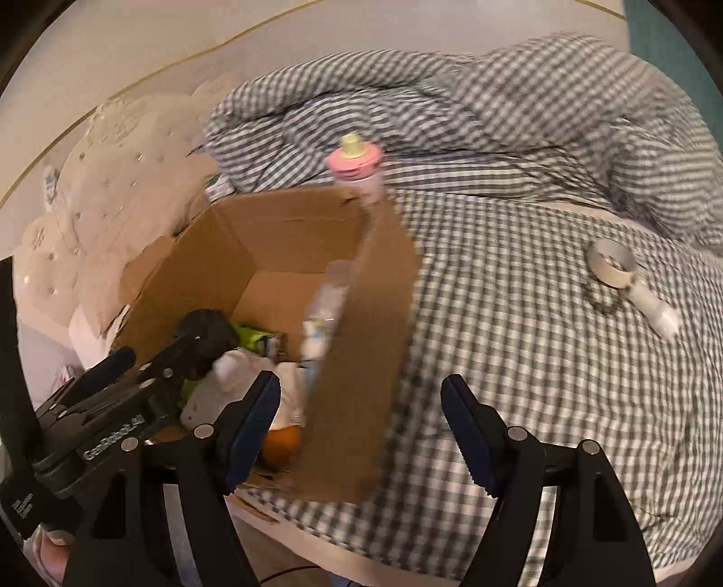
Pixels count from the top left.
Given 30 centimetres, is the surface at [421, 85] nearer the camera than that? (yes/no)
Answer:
no
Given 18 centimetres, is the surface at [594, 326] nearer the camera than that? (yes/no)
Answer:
no
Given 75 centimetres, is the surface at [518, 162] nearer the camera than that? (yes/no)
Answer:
yes
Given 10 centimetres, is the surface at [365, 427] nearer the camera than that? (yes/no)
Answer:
no
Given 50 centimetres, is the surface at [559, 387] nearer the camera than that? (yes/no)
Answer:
yes
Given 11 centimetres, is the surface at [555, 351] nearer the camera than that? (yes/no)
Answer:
no
